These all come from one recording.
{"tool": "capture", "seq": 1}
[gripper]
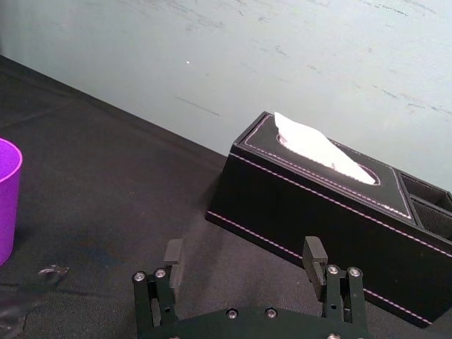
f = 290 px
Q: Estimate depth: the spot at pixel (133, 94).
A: 29.7 inches
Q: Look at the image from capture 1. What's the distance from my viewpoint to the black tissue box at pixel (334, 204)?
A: 10.0 inches
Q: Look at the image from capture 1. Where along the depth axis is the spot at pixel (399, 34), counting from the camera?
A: 20.2 inches
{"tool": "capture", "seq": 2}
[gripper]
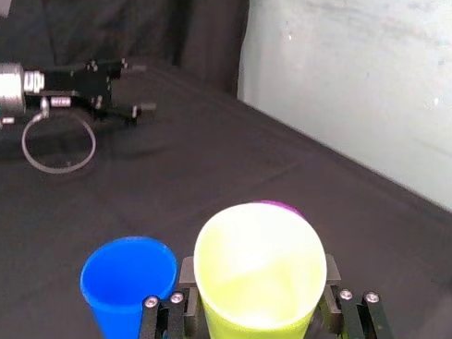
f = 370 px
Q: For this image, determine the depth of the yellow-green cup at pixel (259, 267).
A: 7.4 inches
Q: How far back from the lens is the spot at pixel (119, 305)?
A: 11.2 inches
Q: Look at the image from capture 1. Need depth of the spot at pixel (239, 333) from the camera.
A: 4.5 inches
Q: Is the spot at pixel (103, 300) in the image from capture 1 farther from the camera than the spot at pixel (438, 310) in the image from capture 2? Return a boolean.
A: false
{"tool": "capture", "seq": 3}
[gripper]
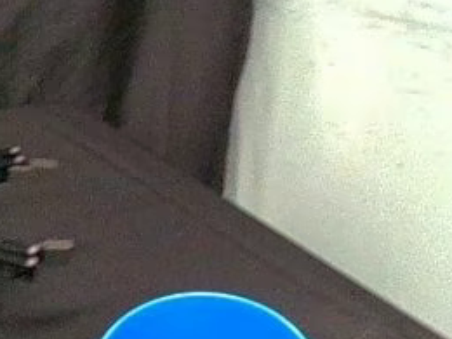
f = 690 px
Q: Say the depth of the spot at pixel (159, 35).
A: 38.3 inches
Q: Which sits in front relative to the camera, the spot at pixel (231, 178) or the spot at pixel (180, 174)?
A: the spot at pixel (180, 174)
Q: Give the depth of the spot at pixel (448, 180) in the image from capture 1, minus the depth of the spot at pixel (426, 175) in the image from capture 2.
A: -5.8 inches
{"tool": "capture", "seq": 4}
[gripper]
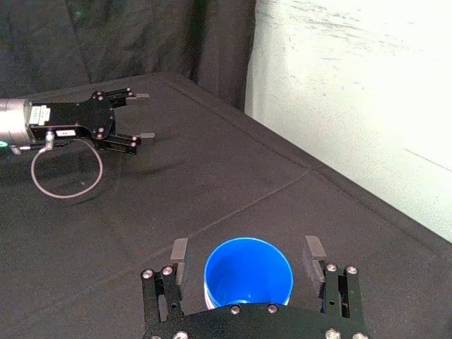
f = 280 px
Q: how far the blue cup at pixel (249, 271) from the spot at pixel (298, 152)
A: 12.0 inches
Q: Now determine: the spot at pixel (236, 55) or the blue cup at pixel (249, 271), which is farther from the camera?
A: the spot at pixel (236, 55)
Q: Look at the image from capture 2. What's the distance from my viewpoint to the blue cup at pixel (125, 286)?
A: 11.3 inches
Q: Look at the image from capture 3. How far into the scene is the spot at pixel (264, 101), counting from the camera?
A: 42.1 inches
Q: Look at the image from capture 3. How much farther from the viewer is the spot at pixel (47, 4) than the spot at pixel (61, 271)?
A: 11.9 inches
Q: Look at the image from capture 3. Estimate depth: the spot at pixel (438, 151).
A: 33.1 inches
